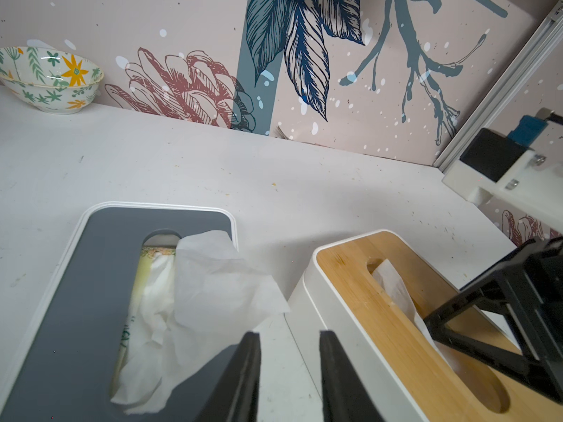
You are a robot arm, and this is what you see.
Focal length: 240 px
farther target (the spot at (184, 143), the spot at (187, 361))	The spot at (184, 143).
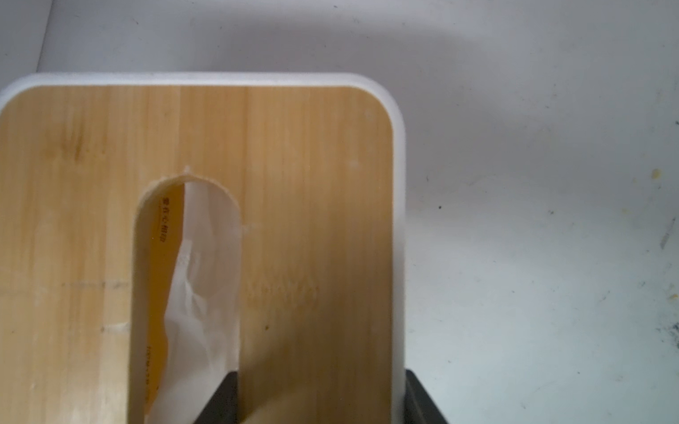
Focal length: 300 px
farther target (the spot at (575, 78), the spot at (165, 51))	The spot at (575, 78).
